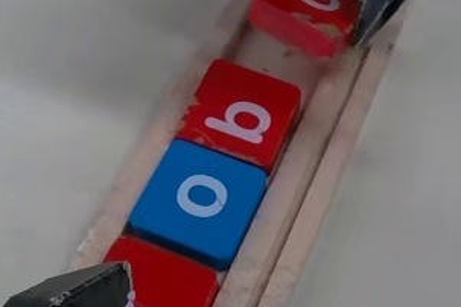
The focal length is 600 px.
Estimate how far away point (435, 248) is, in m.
0.17
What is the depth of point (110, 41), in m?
0.20
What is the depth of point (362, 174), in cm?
17.3
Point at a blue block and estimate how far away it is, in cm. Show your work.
Location: (201, 196)
Edge pixels: (151, 180), (248, 223)
Size in pixels = √((248 - 151)² + (223 - 180)²) = 106 px
Actual size ≈ 3.0 cm
Depth = focal length × actual size / size in pixels = 600 × 3.0 / 106 = 17.0 cm
